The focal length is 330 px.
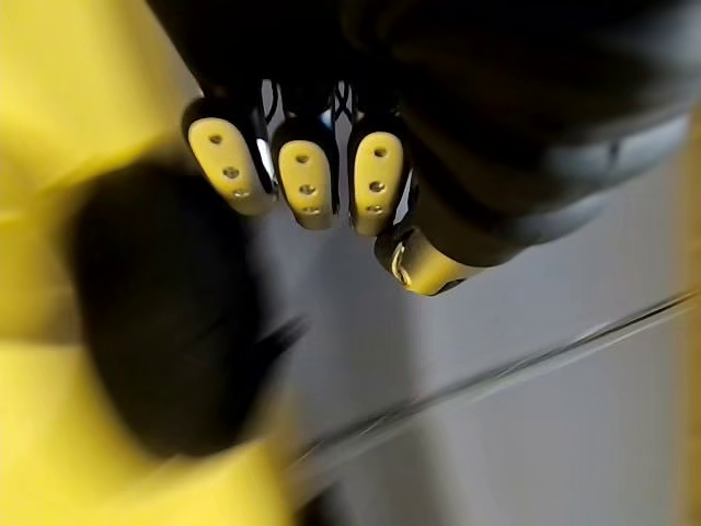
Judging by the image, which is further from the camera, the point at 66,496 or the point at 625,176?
the point at 66,496

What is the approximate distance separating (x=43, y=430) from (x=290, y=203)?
259 mm

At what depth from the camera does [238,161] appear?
0.297ft

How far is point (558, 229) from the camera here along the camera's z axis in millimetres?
63

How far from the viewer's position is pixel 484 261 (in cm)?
7.9

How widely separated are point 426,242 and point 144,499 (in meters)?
0.292

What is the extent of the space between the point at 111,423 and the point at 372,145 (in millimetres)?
286

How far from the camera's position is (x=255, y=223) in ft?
1.004

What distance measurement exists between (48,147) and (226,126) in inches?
9.11

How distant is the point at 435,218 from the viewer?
3.00 inches

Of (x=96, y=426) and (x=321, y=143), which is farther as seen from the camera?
(x=96, y=426)

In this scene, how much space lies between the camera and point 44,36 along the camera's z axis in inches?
8.29

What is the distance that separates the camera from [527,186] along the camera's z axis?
0.056m

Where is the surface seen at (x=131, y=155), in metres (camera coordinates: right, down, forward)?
(-0.167, -0.086, 0.246)

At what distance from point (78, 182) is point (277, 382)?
206 mm

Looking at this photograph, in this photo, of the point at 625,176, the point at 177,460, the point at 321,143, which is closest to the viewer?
the point at 625,176

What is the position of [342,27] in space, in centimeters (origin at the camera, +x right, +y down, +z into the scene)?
(-0.3, -4.2, 5.8)

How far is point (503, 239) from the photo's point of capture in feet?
0.222

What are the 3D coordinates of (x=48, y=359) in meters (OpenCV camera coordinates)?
(-0.214, 0.061, 0.229)

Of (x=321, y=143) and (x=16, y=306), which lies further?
(x=16, y=306)

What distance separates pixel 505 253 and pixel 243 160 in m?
0.071

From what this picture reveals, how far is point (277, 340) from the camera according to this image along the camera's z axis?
31.7 cm

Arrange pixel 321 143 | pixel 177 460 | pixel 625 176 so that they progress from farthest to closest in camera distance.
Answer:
pixel 177 460 → pixel 321 143 → pixel 625 176
